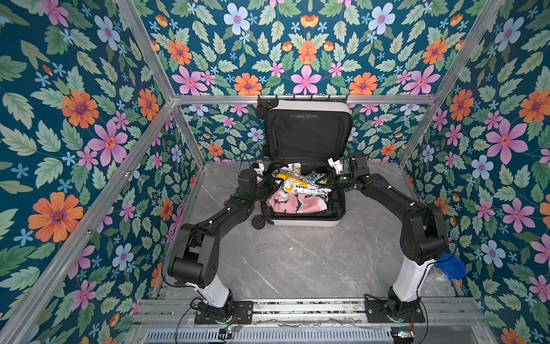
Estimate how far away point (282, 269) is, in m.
0.853
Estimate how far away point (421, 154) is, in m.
1.091
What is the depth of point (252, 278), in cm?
83.2
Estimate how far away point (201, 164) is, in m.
1.235
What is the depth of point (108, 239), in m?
0.658
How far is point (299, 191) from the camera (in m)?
0.848
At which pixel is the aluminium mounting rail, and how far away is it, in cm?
(149, 314), 76.3 cm
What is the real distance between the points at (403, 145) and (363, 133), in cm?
25.0
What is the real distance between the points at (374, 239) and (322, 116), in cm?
58.3
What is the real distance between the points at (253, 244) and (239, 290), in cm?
18.4
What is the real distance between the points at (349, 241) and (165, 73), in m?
1.056
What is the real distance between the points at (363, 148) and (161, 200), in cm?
104.7
